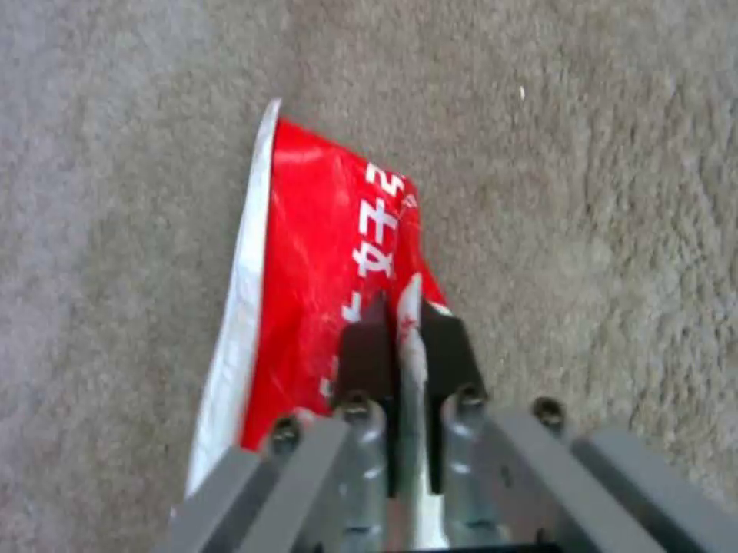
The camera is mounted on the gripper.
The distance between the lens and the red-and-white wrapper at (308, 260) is 0.13 m.
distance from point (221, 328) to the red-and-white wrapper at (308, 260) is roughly 0.04 m
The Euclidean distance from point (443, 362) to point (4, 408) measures 0.16 m.
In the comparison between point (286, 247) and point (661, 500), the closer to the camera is point (661, 500).
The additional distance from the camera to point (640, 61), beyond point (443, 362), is 0.05 m.
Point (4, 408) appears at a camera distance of 0.14 m.
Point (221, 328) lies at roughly 0.14 m from the camera.
